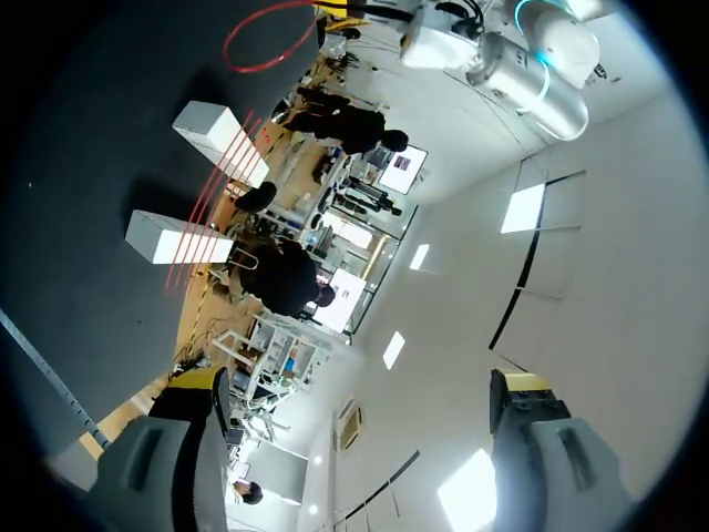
(1) Please verify whether the lens is less than 9 meters from the point at (253, 440).
Solution: yep
(2) Tell me how far into the scene the point at (294, 211) sits, measured from the camera.
Solution: 3.82 meters
(3) For this image, determine the depth of the point at (376, 119).
Solution: 1.65 meters
(4) what depth is the point at (376, 328) at
Solution: 5.40 meters
(5) How far does the point at (314, 371) lie from the point of view of this shot?
Solution: 4.78 meters
